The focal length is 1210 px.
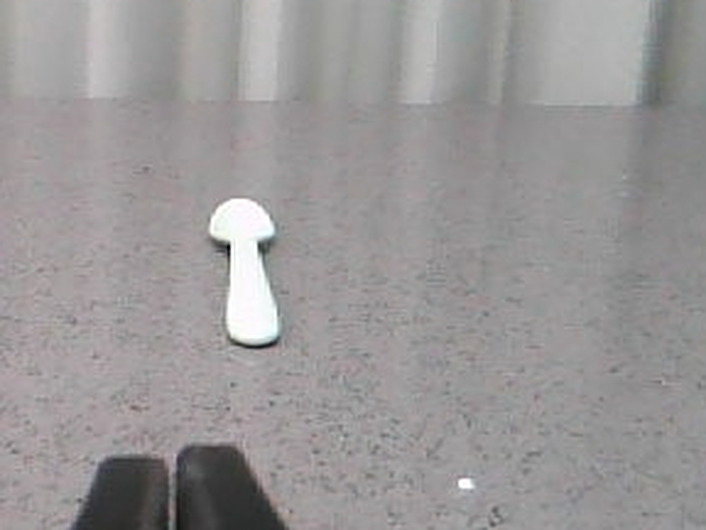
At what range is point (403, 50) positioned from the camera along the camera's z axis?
3.124 ft

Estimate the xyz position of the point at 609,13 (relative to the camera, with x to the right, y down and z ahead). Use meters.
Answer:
(0.190, -0.190, 0.958)

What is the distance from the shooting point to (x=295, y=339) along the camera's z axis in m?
0.50

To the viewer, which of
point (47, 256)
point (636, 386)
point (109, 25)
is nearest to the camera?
point (636, 386)

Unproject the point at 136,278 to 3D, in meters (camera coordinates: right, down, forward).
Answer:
(-0.099, 0.007, 0.551)

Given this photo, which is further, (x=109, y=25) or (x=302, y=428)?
(x=109, y=25)

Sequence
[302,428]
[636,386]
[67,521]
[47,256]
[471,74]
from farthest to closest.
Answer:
[471,74] > [47,256] > [636,386] > [302,428] > [67,521]

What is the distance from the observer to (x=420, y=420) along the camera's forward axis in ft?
1.45

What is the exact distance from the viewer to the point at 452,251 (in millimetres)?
623

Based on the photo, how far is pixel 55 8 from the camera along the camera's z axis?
36.47 inches

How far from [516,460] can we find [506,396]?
0.05 m

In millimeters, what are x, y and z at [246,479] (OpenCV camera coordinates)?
(-10, 20, 111)

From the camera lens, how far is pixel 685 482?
42.0 centimetres

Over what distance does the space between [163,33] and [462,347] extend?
1.679 feet

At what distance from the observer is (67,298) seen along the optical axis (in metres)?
0.52

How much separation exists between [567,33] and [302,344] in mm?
551

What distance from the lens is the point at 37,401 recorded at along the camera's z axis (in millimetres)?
430

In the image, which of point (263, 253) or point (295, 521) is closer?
point (295, 521)

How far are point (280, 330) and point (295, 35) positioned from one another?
18.64 inches

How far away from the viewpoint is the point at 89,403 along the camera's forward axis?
0.43 metres

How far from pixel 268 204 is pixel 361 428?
26.5 centimetres

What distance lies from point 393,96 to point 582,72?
145mm

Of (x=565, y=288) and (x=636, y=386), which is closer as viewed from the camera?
(x=636, y=386)
